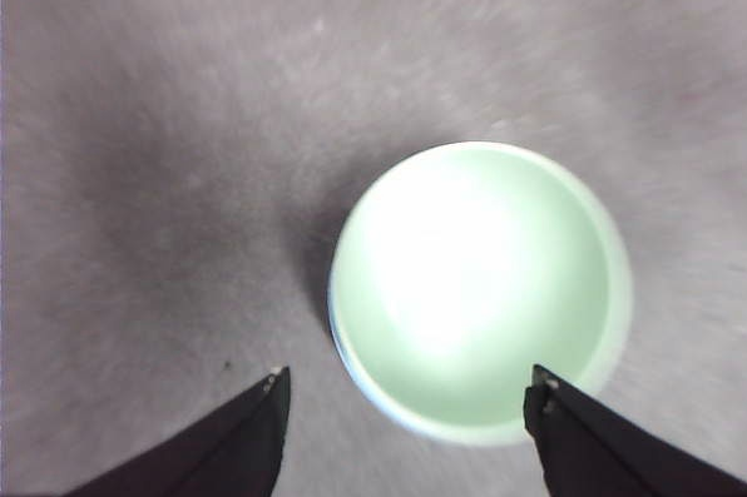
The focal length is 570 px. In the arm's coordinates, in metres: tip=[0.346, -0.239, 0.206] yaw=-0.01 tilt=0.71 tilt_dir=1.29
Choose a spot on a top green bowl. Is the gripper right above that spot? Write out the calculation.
Top green bowl: at (480, 267)
Spot straight below the gripper: (330, 429)
Error right in the image ~ 0.088 m
Error up in the image ~ 0.097 m
Image right, in the arm's axes = (cos(yaw), sin(yaw)) = (cos(-0.01), sin(-0.01)) = (1.000, -0.010)
Image up, in the arm's axes = (-sin(yaw), cos(yaw)) = (0.010, 1.000)
Move = error right * image right + error up * image up = 0.088 * (1.000, -0.010) + 0.097 * (0.010, 1.000) = (0.089, 0.096) m
Target = tip + move = (0.346, -0.239) + (0.089, 0.096) = (0.435, -0.143) m
Length of the move = sqrt(0.089**2 + 0.096**2) = 0.131 m
Lined up (within 0.02 m)? 0.131 >= 0.02, so no
